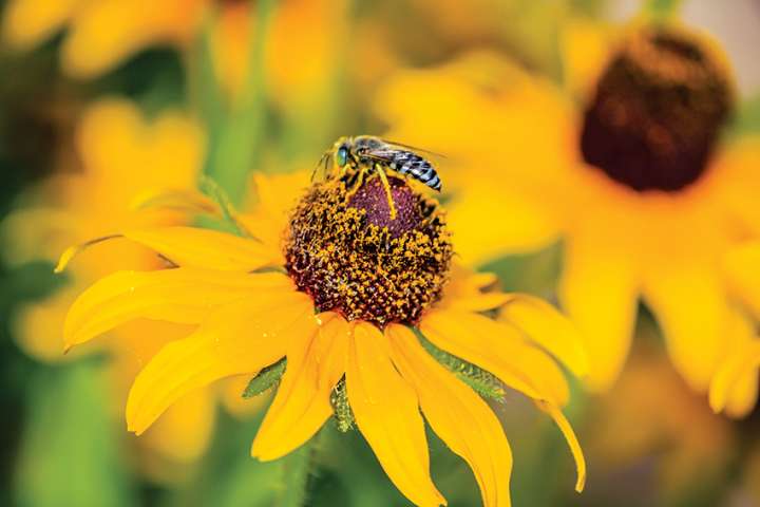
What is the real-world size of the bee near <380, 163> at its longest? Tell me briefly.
The object referred to as the bee near <380, 163> is roughly 1.1cm long.

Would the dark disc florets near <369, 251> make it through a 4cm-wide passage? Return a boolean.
true

